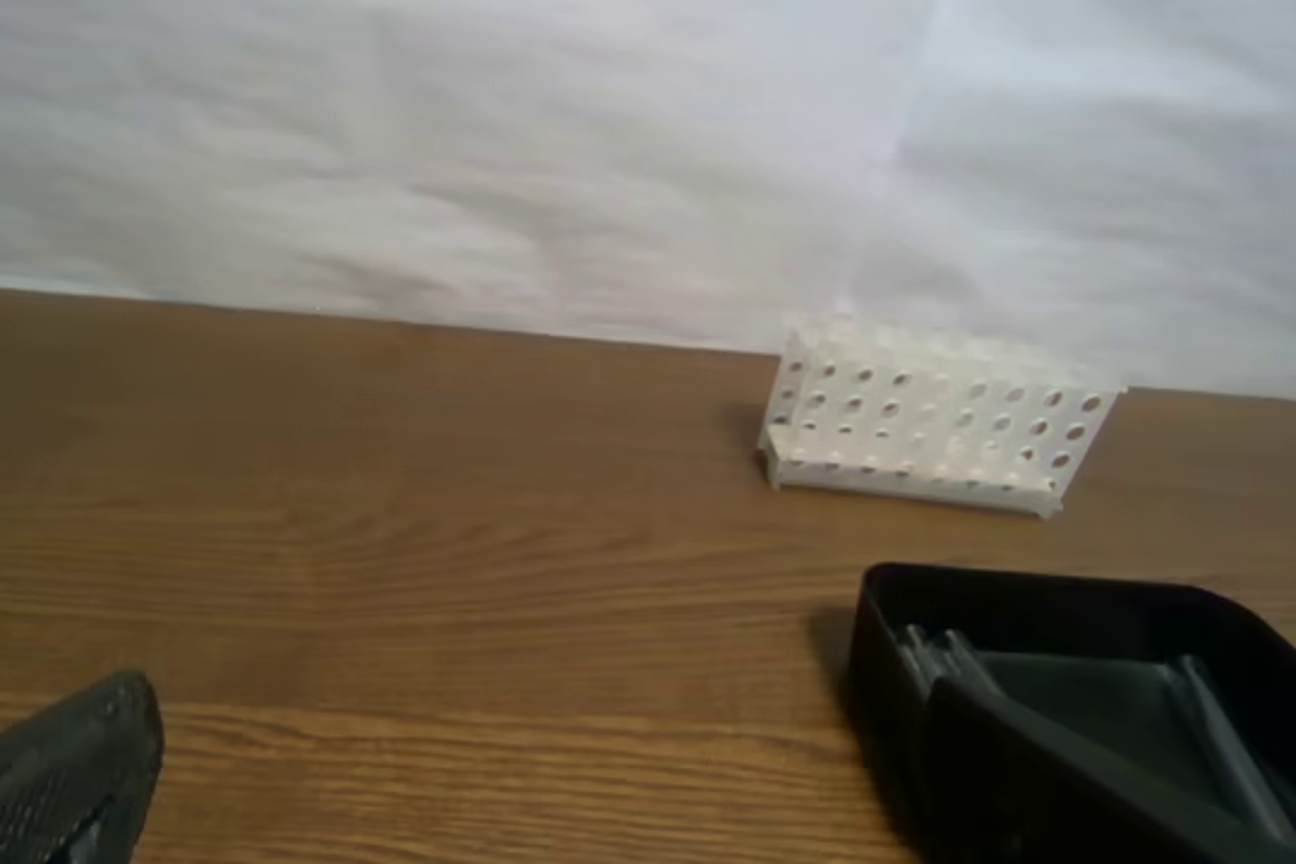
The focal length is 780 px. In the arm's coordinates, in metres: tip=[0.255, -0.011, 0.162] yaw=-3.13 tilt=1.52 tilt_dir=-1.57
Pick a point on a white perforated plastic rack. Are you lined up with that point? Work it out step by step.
White perforated plastic rack: at (915, 416)
Going straight down, the gripper lands: below the picture
Offset right in the picture: about 0.236 m
Offset up in the picture: about 0.355 m
Picture right, in the arm's axes = (cos(yaw), sin(yaw)) = (cos(-3.13), sin(-3.13)) = (-1.000, -0.012)
Picture up, in the arm's axes = (-sin(yaw), cos(yaw)) = (0.012, -1.000)
Move = offset right * picture right + offset up * picture up = 0.236 * (-1.000, -0.012) + 0.355 * (0.012, -1.000) = (-0.232, -0.358) m
Goal = tip + move = (0.255, -0.011) + (-0.232, -0.358) = (0.023, -0.369) m
Length of the move = sqrt((-0.232)^2 + (-0.358)^2) = 0.427 m
Lined up (within 0.02 m)? 0.427 >= 0.02, so no
